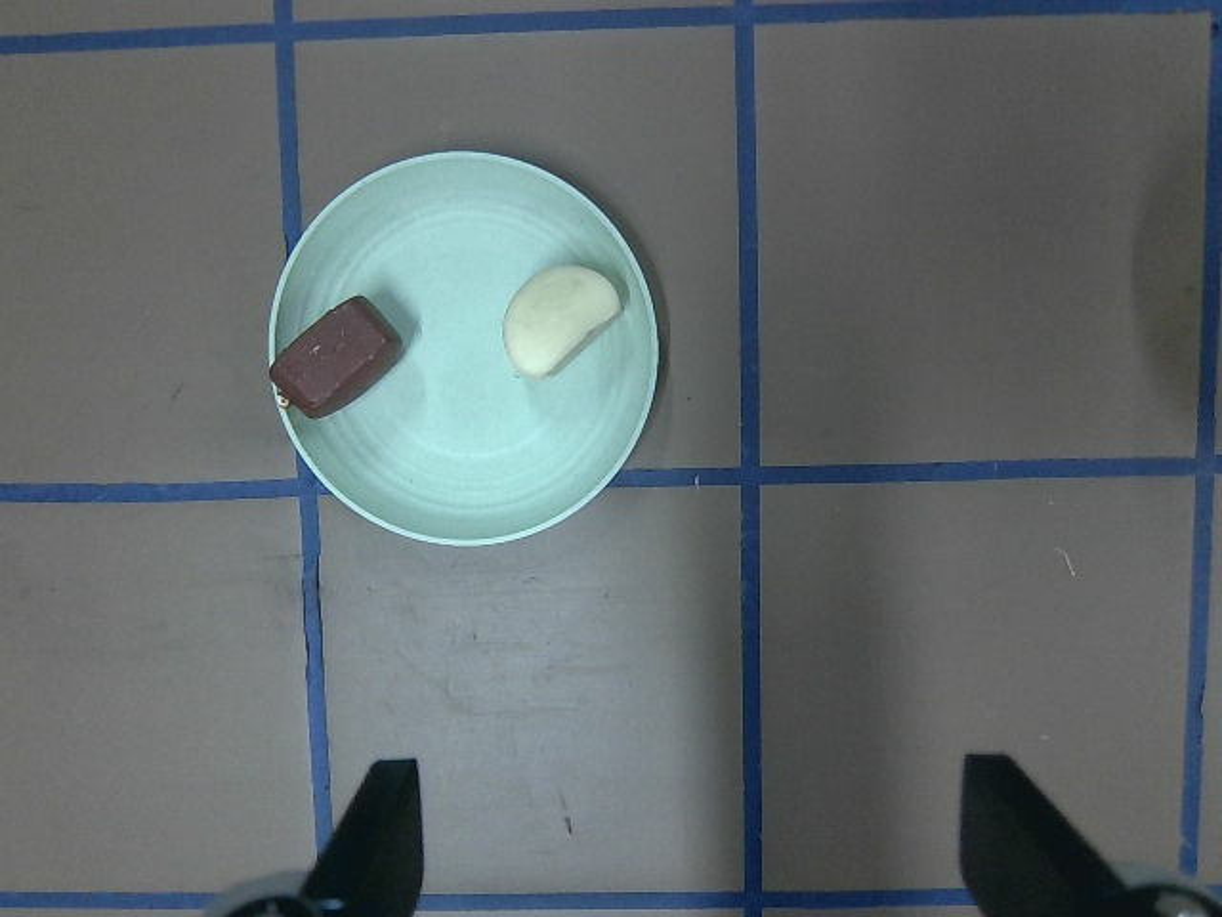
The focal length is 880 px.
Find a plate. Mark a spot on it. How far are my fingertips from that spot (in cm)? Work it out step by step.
Where the fingertips would meet: at (684, 779), depth: about 16.0 cm
Plate: at (461, 449), depth: about 47.5 cm
Forward = object depth - fingertip depth = 47.5 - 16.0 = 31.5 cm
Right of the fingertips: about -9.7 cm
Down from the fingertips: about -6.2 cm
Total distance = sqrt(forward^2 + right^2 + down^2) = sqrt(31.5^2 + (-9.7)^2 + (-6.2)^2) = 33.5 cm
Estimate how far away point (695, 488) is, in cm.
47.7
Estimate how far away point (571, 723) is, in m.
0.490
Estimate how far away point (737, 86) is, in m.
0.459
